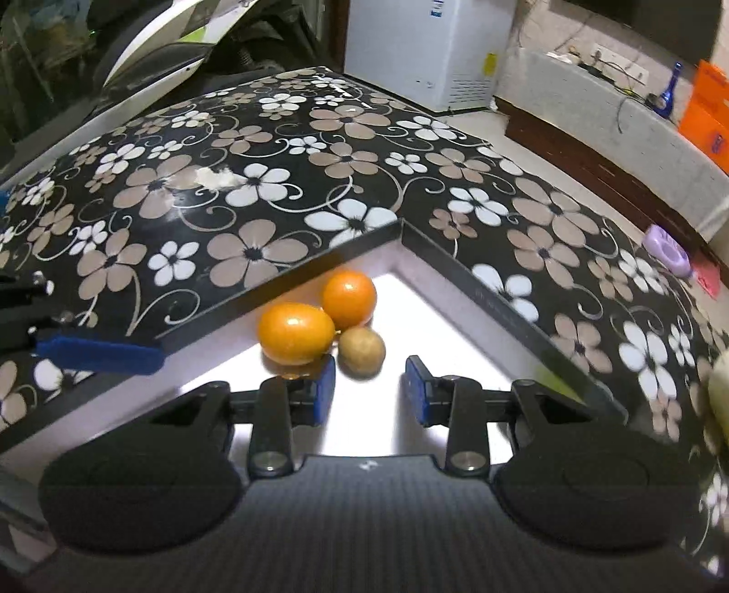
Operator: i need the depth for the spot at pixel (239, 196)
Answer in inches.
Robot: 10.7 inches
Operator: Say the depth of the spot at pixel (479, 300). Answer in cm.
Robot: 17.9 centimetres
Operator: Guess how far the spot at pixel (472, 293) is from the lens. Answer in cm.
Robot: 18.1 centimetres
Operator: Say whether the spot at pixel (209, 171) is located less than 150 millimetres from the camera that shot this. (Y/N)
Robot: N
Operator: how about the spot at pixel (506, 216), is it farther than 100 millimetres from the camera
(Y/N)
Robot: Y
